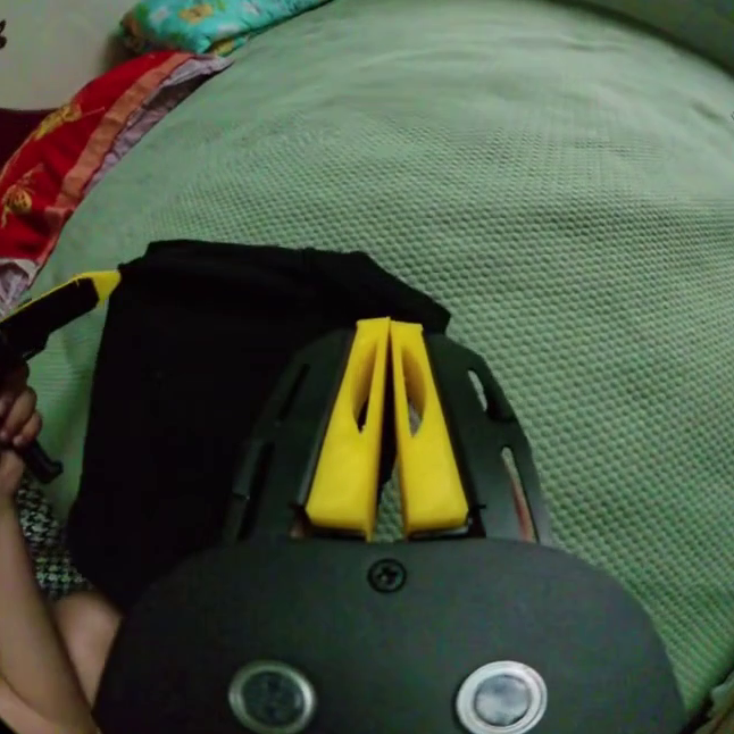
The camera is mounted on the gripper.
In terms of depth, which comes first from the camera: the spot at pixel <659, 405> or the spot at pixel <192, 452>?
the spot at pixel <659, 405>
Can you tell me whether the spot at pixel <523, 80> or the spot at pixel <558, 341> is closer to the camera?
the spot at pixel <558, 341>
Check which of the spot at pixel <602, 380> and the spot at pixel <131, 207> is farther from the camera.
the spot at pixel <131, 207>
From the viewpoint of this shot, is the spot at pixel <664, 255> under 100 mm away? (Y/N)
N
How far does the spot at pixel <602, 380> sit from the spot at pixel <558, 341>, in millimeters?
around 42 mm
The spot at pixel <131, 207> and the spot at pixel <659, 405>: distance, in millimeters?
around 614 mm
